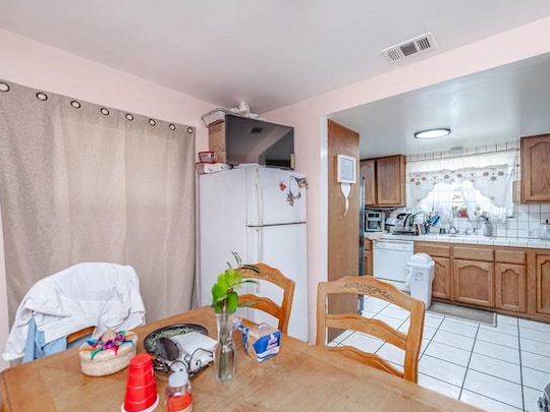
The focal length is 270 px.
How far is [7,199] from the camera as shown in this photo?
1517 mm

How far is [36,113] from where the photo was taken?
1.62 meters

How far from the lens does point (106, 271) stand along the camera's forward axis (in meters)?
1.46

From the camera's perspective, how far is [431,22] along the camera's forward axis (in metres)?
1.48

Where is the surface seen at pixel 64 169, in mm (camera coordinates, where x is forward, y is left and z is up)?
(1718, 1356, 235)

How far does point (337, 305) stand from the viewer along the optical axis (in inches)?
103

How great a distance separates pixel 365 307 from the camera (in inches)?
136

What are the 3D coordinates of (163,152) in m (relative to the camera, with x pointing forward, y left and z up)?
(2.22, 0.93, 0.45)

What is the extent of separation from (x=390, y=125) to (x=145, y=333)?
2773mm

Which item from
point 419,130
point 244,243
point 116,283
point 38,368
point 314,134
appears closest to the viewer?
point 38,368

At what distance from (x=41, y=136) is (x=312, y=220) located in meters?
2.07

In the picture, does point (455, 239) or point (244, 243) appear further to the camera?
point (455, 239)

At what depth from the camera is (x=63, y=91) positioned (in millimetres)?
1739

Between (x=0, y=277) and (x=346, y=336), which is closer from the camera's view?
(x=0, y=277)

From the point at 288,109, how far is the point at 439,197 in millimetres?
2943

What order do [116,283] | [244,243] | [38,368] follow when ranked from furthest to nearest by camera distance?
1. [244,243]
2. [116,283]
3. [38,368]

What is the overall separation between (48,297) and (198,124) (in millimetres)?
1751

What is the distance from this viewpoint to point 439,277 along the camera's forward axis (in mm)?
3538

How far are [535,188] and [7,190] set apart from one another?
194 inches

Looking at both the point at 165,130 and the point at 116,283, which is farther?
the point at 165,130

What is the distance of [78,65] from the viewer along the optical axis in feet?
5.91

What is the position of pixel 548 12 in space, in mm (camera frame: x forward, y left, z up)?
(1402, -1429, 1010)

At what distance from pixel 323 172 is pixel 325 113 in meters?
0.52
